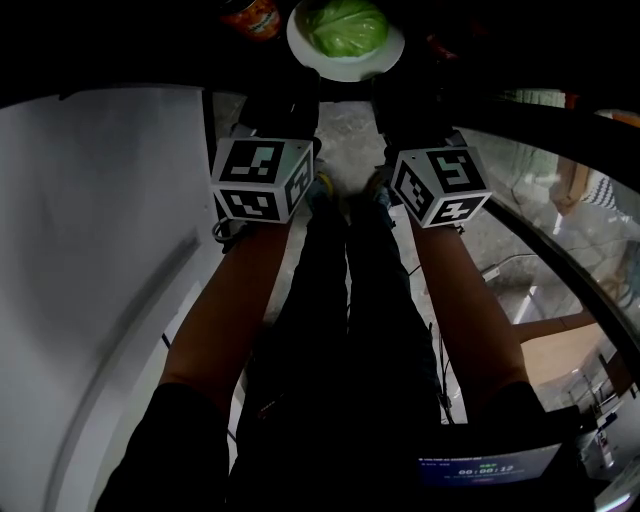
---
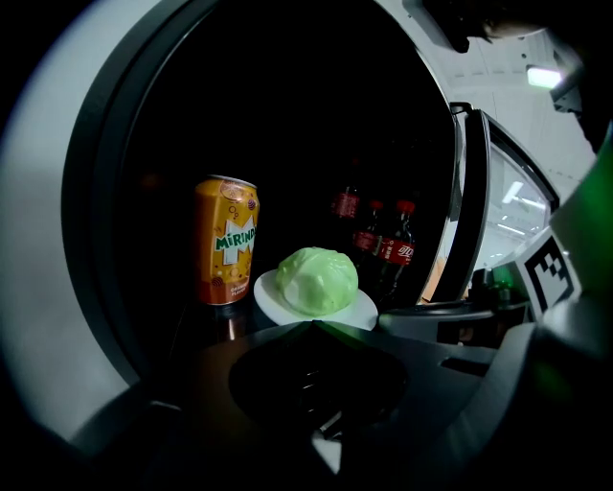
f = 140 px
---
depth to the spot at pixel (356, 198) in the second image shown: 0.197 metres.
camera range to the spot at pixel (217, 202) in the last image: 0.079 metres.
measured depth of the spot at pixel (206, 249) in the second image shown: 0.084 metres.
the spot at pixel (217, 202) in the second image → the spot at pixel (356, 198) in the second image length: 0.177 metres.
